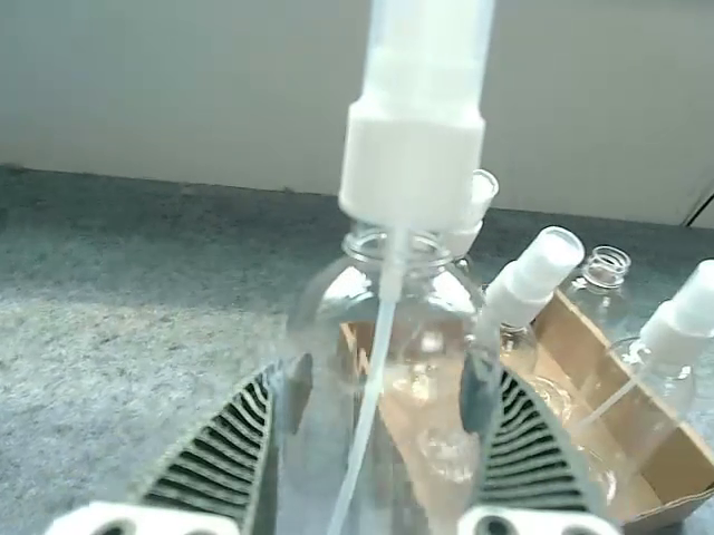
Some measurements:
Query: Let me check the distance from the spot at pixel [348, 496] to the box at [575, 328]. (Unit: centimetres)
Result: 25.9
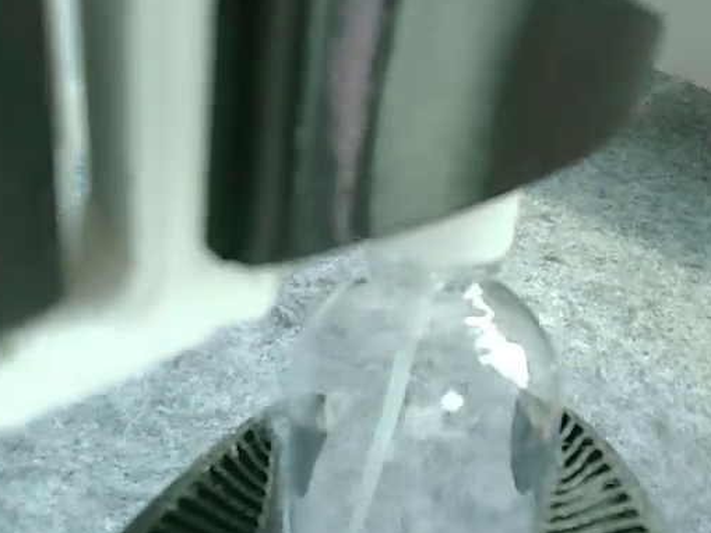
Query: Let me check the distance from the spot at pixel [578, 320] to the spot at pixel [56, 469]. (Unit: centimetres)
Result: 19.7
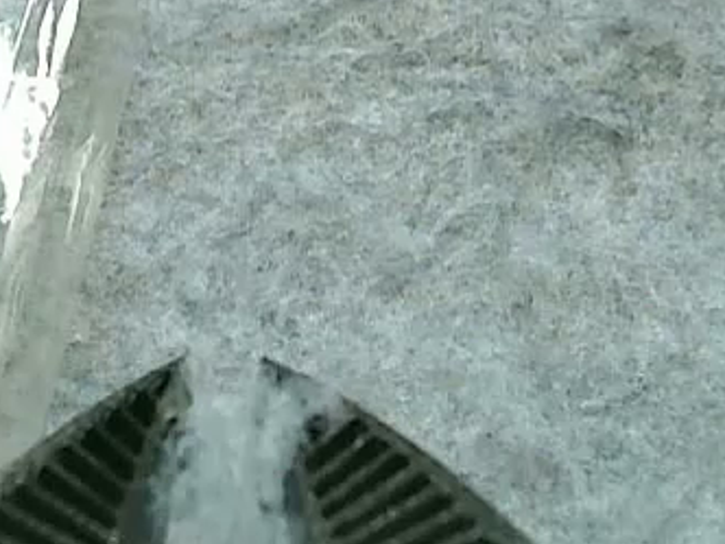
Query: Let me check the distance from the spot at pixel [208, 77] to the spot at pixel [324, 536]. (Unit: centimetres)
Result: 11.3
